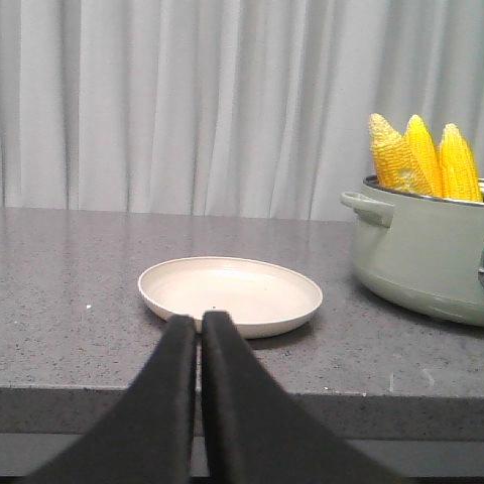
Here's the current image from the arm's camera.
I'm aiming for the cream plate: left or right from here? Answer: Right
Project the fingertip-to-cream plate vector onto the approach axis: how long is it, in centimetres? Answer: 39.2 cm
